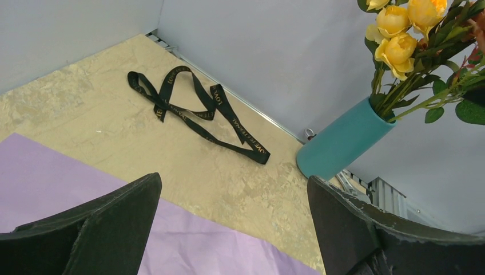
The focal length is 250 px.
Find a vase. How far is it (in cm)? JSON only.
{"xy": [348, 137], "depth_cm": 47.1}
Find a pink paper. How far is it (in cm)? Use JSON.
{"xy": [49, 183], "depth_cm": 34.3}
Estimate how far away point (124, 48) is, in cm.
55.8
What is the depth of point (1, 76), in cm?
37.0
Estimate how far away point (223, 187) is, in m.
0.463
